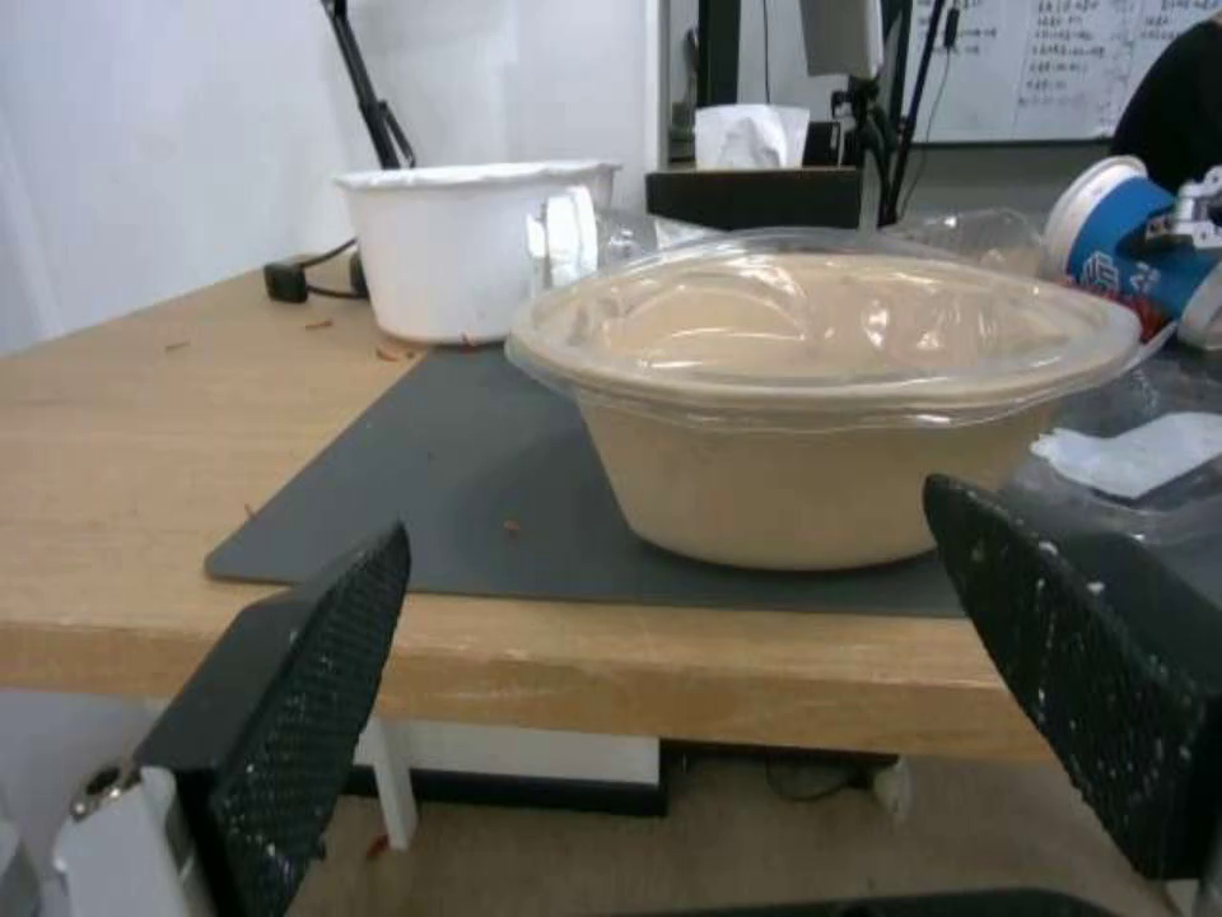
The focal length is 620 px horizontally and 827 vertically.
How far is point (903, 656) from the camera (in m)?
0.186
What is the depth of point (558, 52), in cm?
71.0
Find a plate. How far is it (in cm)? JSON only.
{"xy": [815, 419], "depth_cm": 15.9}
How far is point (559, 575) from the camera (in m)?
0.225
